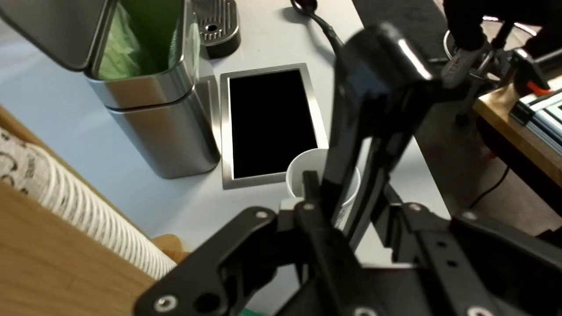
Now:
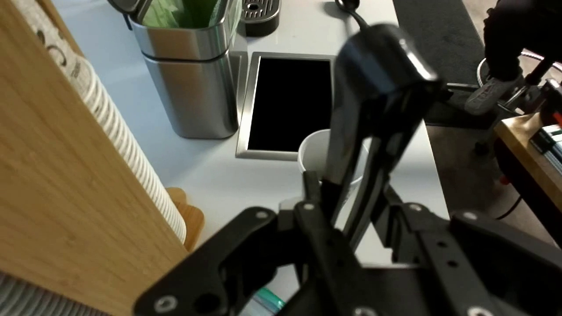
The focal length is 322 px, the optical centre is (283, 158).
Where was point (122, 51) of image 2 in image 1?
[85, 98]
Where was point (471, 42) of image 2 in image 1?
[432, 16]
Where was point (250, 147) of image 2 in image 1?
[236, 175]
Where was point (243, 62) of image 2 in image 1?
[212, 87]
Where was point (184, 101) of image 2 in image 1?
[159, 144]
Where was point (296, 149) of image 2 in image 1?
[284, 170]
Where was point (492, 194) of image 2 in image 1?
[481, 163]
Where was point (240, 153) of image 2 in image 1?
[228, 183]
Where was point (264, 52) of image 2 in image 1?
[232, 72]
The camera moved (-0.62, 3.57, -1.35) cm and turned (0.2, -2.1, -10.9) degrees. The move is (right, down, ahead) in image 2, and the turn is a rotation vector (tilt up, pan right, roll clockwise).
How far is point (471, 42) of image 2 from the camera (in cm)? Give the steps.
Same point in image 1: (432, 16)
Lens distortion: small
Corrected for the turn = (432, 16) rotated by (-0.2, 2.1, 10.9) degrees = (471, 47)
Disparity in y = 47 - 42 = 5 px, too small to triangulate
Depth ≈ 217.2 cm
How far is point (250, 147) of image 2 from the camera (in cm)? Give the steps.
Same point in image 1: (236, 175)
Lens distortion: small
Corrected for the turn = (236, 175) rotated by (-0.2, 2.1, 10.9) degrees = (245, 168)
Disparity in y = 168 - 147 = 21 px
Pixels from centre = 168 - 158 = 10 px
Depth = (focal length · move down - pixels from centre · move ahead) / disparity = (322 · 3.57 - 10 · (-1.35)) / 21 = (1149.54 - (-13.5)) / 21 = 1163.04 / 21 = 55.4 cm
